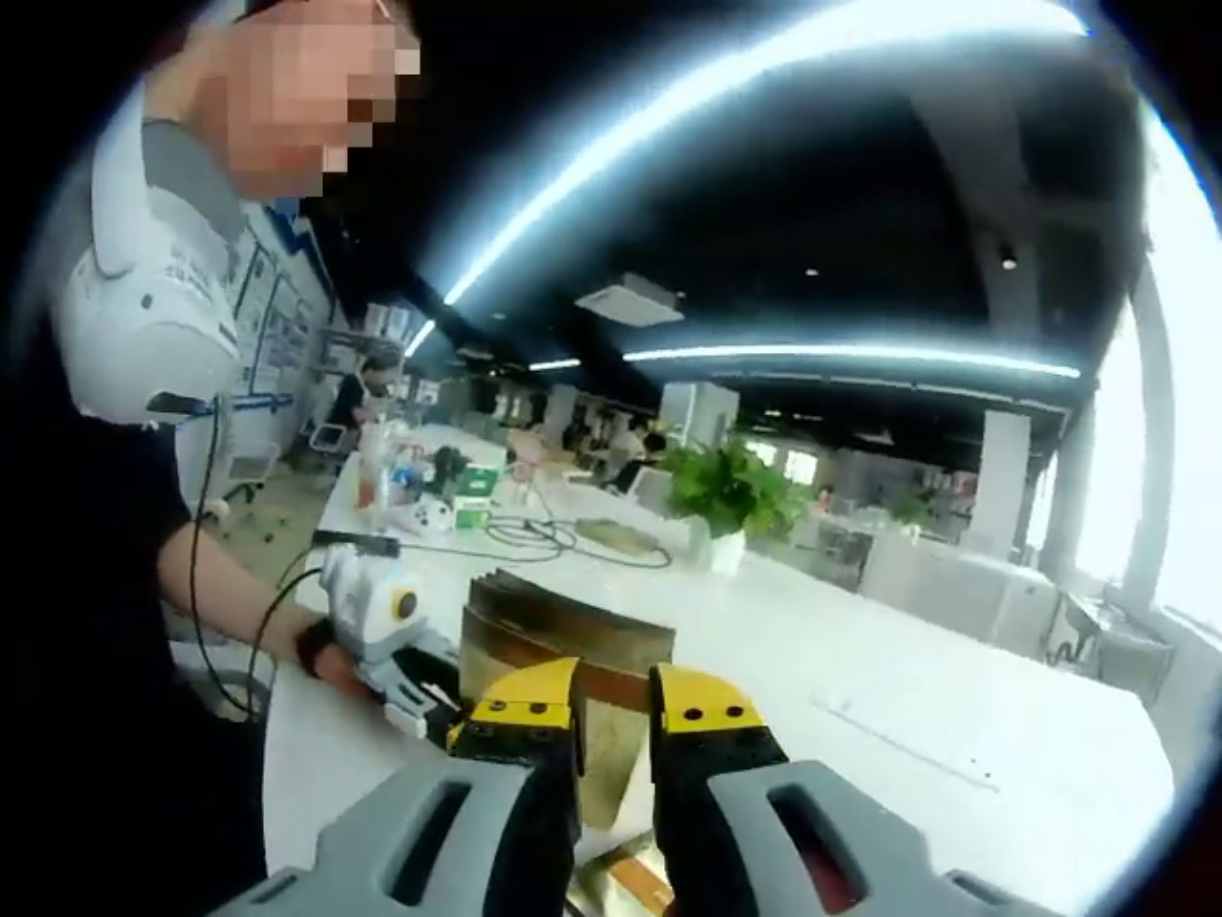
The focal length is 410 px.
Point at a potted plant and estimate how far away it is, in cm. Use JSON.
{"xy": [732, 497], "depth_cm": 86.7}
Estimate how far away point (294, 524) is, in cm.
213.5
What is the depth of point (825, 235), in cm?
234.7
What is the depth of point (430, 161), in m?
2.177
